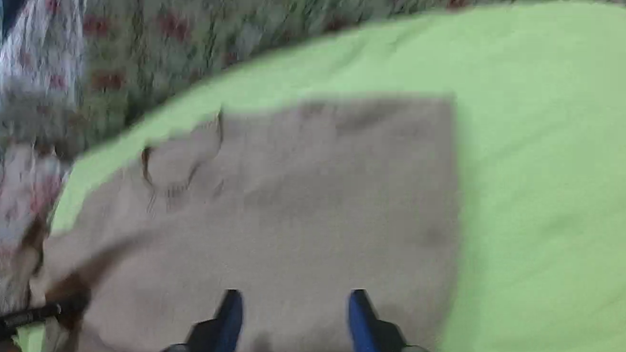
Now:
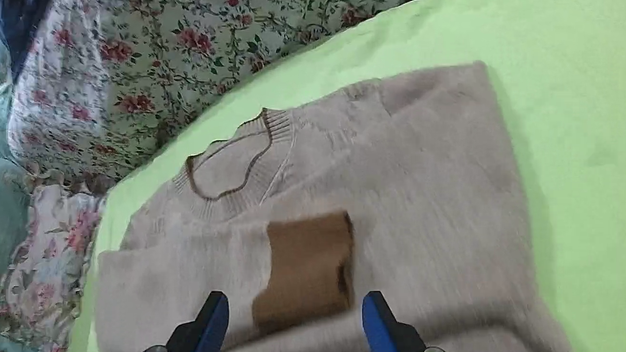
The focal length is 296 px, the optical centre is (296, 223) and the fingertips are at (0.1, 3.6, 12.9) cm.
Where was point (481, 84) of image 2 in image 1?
[441, 124]
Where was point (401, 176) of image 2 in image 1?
[334, 204]
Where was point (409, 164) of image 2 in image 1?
[346, 193]
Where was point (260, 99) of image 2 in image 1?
[223, 98]
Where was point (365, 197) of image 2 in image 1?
[295, 219]
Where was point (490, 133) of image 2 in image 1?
[436, 178]
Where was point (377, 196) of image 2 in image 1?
[306, 221]
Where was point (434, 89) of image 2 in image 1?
[390, 121]
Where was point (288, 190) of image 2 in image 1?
[226, 198]
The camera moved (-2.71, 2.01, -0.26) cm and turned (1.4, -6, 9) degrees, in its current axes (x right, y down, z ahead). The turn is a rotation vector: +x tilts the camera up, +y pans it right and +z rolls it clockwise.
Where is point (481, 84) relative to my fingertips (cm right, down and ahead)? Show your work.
Match in image 1: (441, 124)
Lens distortion: too large to triangulate
Depth: about 15.5 cm
Right of the camera: about 12.5 cm
Down from the camera: about -9.4 cm
From the fingertips = (right, down, depth) - fingertips = (12.5, -9.4, 15.5) - (0.1, 3.6, 12.9) = (12.4, -13.0, 2.6) cm
Would the fingertips close on that exact spot? no
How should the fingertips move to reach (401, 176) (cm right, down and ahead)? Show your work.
Match in image 1: (334, 204)
Lens distortion: too large to triangulate
Depth: about 18.1 cm
Right of the camera: about 6.7 cm
Down from the camera: about -3.0 cm
From the fingertips = (right, down, depth) - fingertips = (6.7, -3.0, 18.1) - (0.1, 3.6, 12.9) = (6.6, -6.6, 5.2) cm
Would the fingertips close on that exact spot? no
